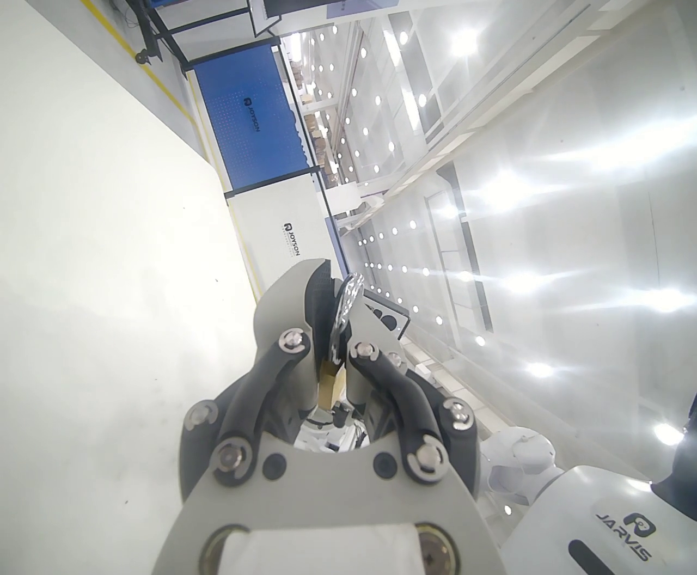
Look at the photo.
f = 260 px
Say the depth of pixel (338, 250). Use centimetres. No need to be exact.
Roughly 322 cm from the viewpoint.
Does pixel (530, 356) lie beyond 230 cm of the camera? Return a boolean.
true
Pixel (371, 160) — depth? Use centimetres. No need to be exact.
Roughly 649 cm.
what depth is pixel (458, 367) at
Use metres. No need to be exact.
Somewhere near 6.02 m.
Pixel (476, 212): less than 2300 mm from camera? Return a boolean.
false
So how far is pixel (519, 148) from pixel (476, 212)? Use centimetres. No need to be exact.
They're about 118 cm apart.
